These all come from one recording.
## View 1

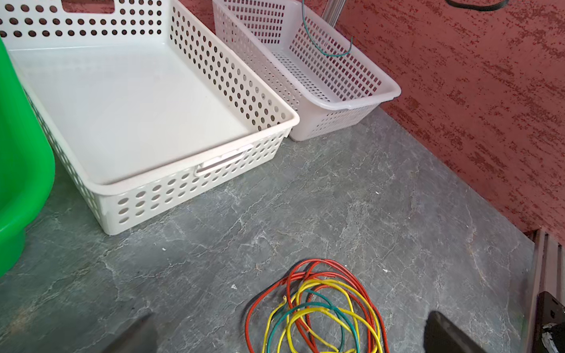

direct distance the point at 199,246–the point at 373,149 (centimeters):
40
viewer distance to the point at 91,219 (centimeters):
27
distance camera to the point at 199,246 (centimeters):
29
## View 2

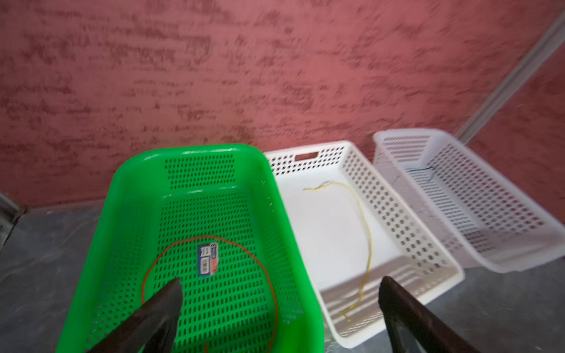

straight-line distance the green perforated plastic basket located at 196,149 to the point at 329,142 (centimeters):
32
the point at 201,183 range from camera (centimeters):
44
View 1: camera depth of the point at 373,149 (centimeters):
55
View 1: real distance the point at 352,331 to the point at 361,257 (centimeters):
11
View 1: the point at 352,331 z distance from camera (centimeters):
27
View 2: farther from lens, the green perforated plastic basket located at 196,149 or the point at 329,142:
point at 329,142
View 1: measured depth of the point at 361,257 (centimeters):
36
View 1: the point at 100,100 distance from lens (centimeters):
37
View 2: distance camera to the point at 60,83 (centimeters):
27
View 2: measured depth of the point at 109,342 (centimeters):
6
